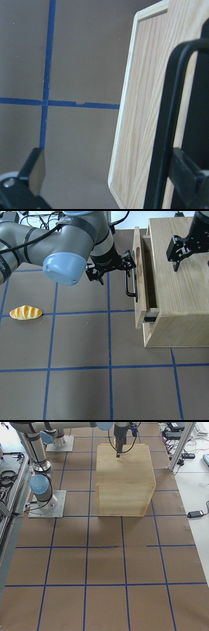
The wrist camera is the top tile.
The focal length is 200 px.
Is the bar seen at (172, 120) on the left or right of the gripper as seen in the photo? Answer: right
